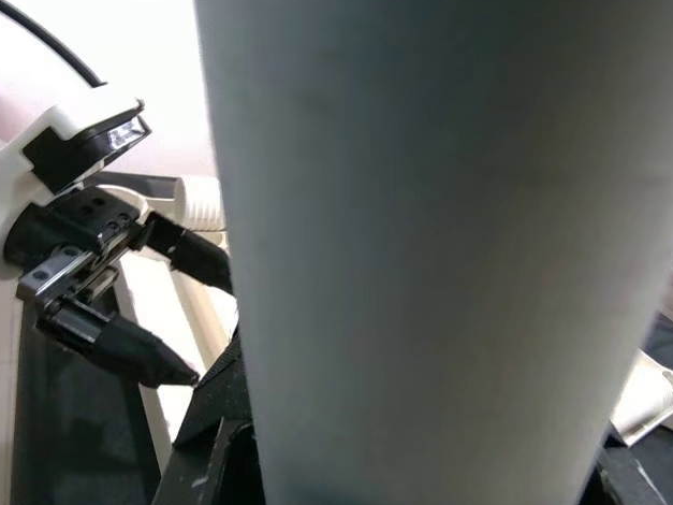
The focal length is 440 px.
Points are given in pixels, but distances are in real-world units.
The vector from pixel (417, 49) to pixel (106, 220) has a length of 20.8 cm.
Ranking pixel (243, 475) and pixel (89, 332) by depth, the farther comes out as pixel (89, 332).
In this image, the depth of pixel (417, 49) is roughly 3.4 cm.
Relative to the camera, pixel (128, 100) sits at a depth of 19.2 cm.
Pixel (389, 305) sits 4.6 cm from the camera.
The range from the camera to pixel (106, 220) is 20.7 cm.
